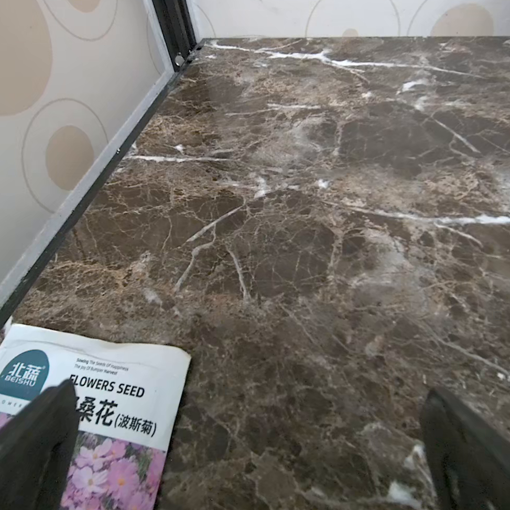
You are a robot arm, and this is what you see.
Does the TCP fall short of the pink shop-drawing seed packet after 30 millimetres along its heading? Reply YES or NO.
YES
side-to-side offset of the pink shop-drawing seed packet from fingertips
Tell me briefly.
Something like 59 millimetres left.
